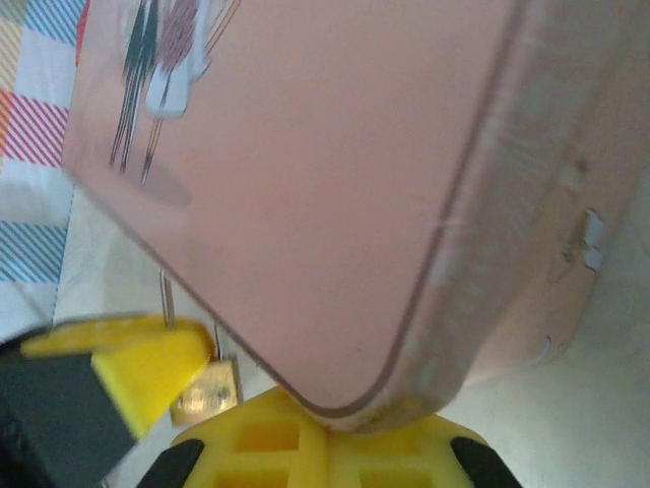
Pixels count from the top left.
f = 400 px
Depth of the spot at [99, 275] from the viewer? roughly 425 mm
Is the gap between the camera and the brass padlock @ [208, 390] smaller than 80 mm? no
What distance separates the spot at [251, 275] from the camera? roughly 80 mm
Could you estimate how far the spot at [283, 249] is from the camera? roughly 74 mm
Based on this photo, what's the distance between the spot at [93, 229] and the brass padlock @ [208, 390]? roughly 374 mm
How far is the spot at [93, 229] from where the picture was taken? roughly 454 mm
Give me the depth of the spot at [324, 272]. roughly 66 mm
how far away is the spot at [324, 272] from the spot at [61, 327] roughly 155 mm
